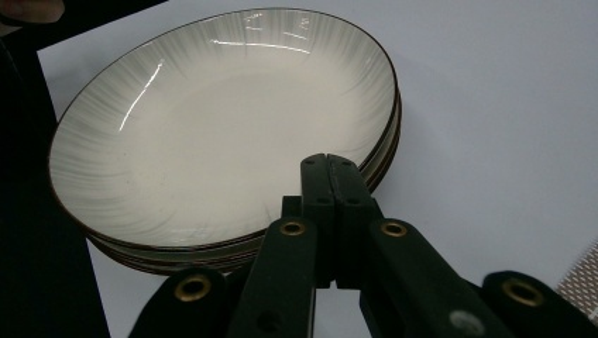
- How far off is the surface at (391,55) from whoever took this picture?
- 24.0 centimetres
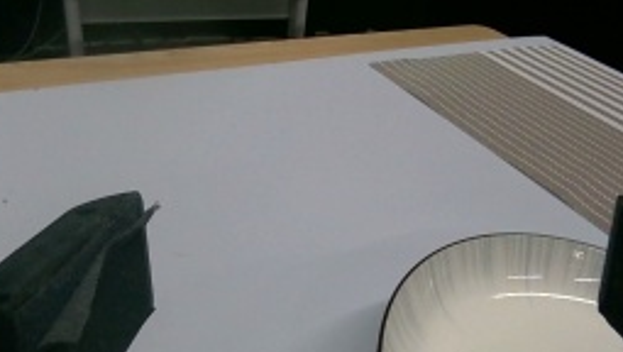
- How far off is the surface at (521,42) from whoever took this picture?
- 63.9 centimetres
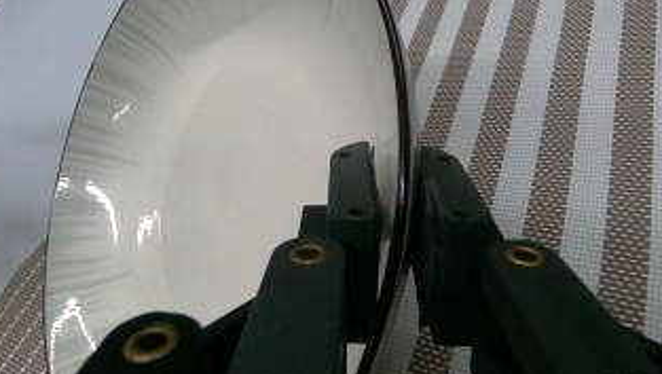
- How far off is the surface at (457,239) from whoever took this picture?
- 7.3 centimetres
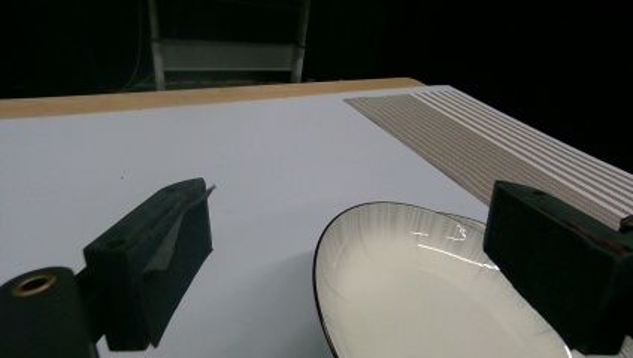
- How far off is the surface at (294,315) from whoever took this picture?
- 21.2 centimetres
